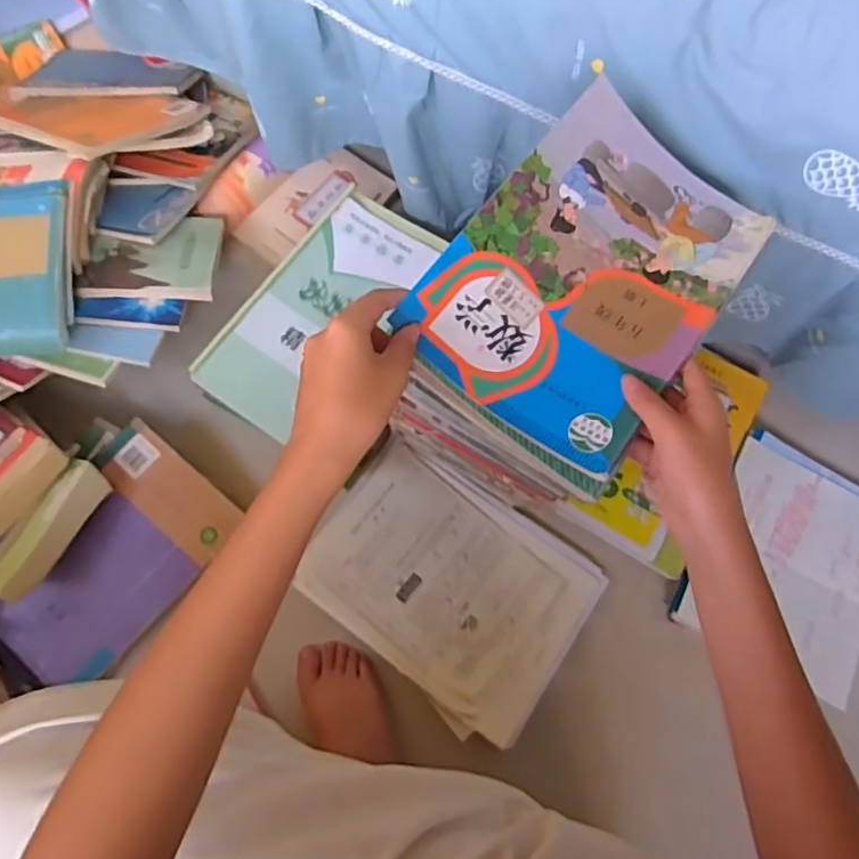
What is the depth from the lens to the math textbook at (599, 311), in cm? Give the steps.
Edge pixels: (746, 206), (510, 476)
True size parallel to the image plane ≈ 26.2 cm
Size in the image = √((746 - 510)² + (476 - 206)²) = 359 px
Focal length ≈ 660 px
Depth = focal length · true size / size in the image = 660 · 26.2 / 359 = 48.2 cm
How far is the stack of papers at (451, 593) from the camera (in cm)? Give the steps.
Edge pixels: (321, 525), (558, 669)
True size parallel to the image plane ≈ 32.4 cm
Size in the image = √((558 - 321)² + (669 - 525)²) = 277 px
Depth = focal length · true size / size in the image = 660 · 32.4 / 277 = 77.2 cm
